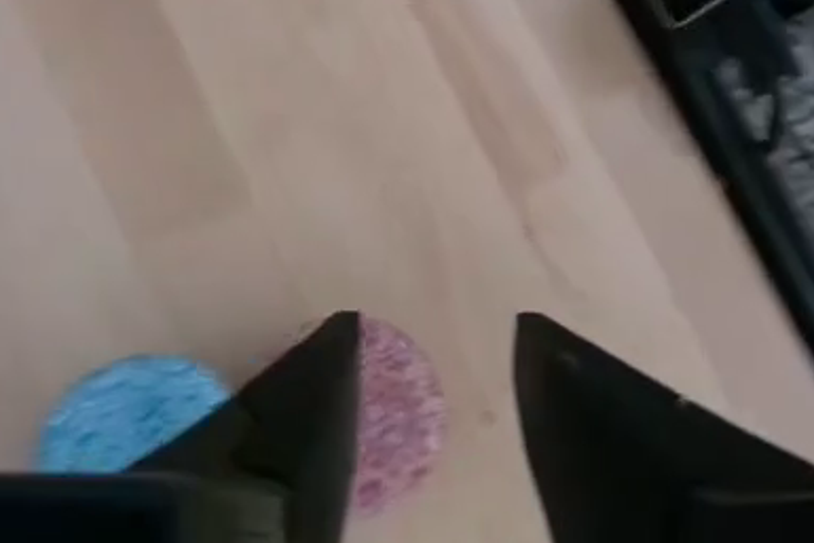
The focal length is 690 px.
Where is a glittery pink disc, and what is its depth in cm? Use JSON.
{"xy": [398, 417], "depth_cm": 21.2}
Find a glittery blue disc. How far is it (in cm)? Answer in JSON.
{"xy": [127, 417], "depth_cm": 20.0}
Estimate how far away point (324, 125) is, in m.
0.27
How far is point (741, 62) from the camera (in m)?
0.31
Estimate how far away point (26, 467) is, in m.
0.23
